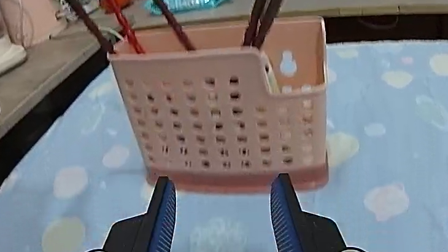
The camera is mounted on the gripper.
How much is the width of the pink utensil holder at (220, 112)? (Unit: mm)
About 177 millimeters.
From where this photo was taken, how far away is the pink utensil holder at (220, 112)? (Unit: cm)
It's about 32 centimeters away.
